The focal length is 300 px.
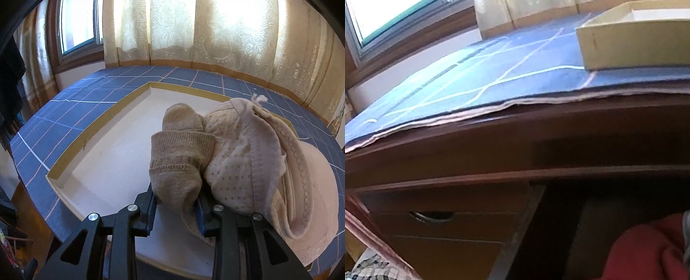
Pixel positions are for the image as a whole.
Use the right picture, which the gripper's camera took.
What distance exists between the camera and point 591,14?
23.10 inches

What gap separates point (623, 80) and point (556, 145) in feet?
0.177

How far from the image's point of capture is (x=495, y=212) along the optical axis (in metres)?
0.286

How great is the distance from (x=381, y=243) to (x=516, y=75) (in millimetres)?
422

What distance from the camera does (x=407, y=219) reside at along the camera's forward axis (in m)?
0.372

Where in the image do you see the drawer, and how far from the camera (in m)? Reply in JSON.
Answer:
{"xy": [504, 267], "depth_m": 0.161}

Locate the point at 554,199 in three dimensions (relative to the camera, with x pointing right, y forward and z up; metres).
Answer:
(0.028, 0.226, -0.046)

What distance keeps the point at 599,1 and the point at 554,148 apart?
0.585 metres

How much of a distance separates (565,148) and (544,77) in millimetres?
60

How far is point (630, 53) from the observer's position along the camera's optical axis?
0.568ft

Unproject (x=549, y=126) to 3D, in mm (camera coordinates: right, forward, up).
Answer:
(17, 165, 8)

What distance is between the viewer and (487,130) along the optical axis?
7.20 inches

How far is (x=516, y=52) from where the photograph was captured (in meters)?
0.365

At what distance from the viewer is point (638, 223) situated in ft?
0.817

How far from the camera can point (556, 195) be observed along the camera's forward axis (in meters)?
0.231

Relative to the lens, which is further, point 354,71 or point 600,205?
point 354,71

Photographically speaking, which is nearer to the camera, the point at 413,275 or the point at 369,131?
the point at 369,131

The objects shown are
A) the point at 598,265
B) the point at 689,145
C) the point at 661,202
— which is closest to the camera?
the point at 689,145
